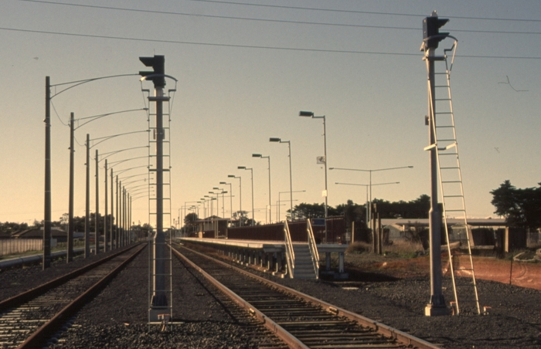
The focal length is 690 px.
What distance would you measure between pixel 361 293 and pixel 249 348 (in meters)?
10.7

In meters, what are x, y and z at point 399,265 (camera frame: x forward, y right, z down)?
(32.85, 6.17, 4.33)

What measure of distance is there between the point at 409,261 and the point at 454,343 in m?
23.1

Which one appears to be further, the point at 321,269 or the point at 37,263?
the point at 37,263

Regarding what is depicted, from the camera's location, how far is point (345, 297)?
18.2 meters

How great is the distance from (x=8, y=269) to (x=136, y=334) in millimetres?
27834

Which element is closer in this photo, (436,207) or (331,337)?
(331,337)

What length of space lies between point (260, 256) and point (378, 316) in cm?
2588

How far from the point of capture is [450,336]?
35.4ft

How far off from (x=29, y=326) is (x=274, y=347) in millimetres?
5488

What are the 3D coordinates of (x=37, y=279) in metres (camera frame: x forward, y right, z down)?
(27.11, -9.16, 4.12)

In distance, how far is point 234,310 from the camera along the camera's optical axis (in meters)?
15.4

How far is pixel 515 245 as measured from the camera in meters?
30.3

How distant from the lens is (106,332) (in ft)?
38.0

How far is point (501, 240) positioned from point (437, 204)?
20.0 metres

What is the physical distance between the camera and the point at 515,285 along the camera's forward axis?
71.1 feet

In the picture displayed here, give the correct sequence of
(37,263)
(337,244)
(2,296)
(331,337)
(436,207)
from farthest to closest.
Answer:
(37,263), (337,244), (2,296), (436,207), (331,337)

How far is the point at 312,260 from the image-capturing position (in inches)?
1077

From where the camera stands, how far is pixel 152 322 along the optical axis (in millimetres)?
12677

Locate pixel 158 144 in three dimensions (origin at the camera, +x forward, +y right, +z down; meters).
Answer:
(13.54, -2.19, -0.58)

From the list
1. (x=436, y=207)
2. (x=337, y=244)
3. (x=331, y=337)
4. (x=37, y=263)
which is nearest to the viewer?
(x=331, y=337)

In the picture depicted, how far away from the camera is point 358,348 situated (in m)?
9.82

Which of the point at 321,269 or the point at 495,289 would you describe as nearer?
the point at 495,289
